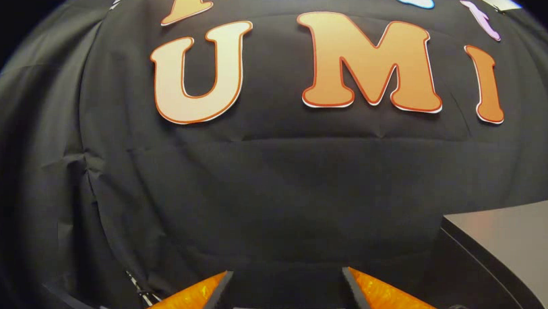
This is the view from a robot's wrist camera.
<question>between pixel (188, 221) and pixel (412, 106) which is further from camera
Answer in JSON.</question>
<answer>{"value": "pixel (188, 221)"}</answer>
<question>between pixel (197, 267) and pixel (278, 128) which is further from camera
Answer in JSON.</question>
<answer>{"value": "pixel (197, 267)"}</answer>
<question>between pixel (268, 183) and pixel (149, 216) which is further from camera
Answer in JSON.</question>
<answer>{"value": "pixel (149, 216)"}</answer>
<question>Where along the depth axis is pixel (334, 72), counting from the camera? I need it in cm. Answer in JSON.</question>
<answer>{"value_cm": 48.2}</answer>
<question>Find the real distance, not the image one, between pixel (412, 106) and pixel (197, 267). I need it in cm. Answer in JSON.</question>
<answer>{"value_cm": 90.6}</answer>
